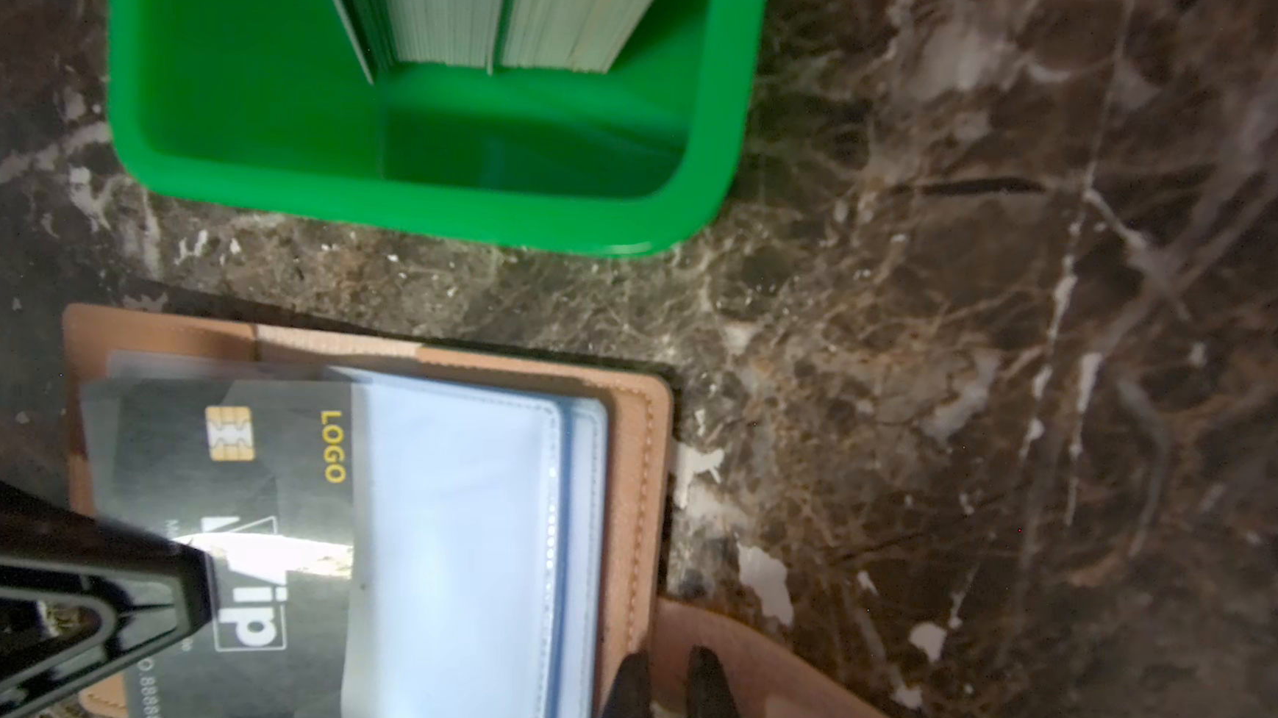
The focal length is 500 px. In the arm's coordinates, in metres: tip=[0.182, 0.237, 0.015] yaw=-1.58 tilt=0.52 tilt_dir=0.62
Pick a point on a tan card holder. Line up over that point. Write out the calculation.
Tan card holder: pixel (636, 463)
Where the gripper would land: (668, 660)
Offset right in the image ~ -0.003 m
Offset up in the image ~ 0.038 m
Image right, in the arm's axes = (cos(yaw), sin(yaw)) = (cos(-1.58), sin(-1.58)) = (-0.009, -1.000)
Image up, in the arm's axes = (-sin(yaw), cos(yaw)) = (1.000, -0.009)
Move = offset right * image right + offset up * image up = -0.003 * (-0.009, -1.000) + 0.038 * (1.000, -0.009) = (0.038, 0.003) m
Goal = tip + move = (0.182, 0.237) + (0.038, 0.003) = (0.220, 0.240) m
Distance to move = sqrt(0.038**2 + 0.003**2) = 0.038 m
Lined up to begin with (within 0.02 m)? 0.038 >= 0.02, so no
